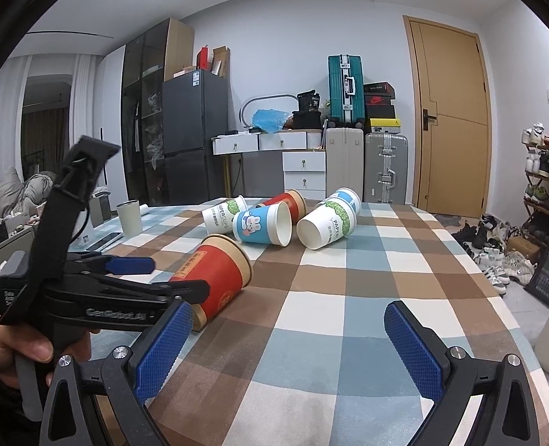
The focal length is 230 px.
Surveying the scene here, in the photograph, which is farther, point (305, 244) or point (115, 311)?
point (305, 244)

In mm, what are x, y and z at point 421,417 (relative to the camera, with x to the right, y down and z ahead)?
(99, 132, 91)

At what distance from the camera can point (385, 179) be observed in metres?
1.630

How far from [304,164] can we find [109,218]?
5.152 ft

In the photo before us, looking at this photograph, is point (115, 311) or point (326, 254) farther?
point (326, 254)

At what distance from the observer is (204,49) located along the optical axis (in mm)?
1931

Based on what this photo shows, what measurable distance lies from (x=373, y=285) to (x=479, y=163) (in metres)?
2.613

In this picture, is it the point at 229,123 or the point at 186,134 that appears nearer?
the point at 186,134

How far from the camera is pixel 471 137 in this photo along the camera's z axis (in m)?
1.657

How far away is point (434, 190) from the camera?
6.457 ft

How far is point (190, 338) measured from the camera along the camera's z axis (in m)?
0.191

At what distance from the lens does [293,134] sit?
177.5cm

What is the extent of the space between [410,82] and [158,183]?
2.872 m

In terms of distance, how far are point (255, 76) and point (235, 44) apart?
54.1cm

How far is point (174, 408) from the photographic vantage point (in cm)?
11.7

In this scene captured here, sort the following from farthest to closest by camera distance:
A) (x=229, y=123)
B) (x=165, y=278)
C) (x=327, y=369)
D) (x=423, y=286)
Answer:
(x=229, y=123), (x=165, y=278), (x=423, y=286), (x=327, y=369)

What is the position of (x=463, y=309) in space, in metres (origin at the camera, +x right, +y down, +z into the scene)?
(0.213, 0.094, 0.184)

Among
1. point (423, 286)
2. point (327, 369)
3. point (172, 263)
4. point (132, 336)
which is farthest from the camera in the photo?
point (172, 263)

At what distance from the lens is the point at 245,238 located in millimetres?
386

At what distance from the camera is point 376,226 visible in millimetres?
458

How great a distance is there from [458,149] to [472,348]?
251.2 cm

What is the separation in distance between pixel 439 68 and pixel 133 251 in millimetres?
2835

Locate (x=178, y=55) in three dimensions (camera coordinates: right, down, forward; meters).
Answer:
(-1.093, -1.884, 1.921)
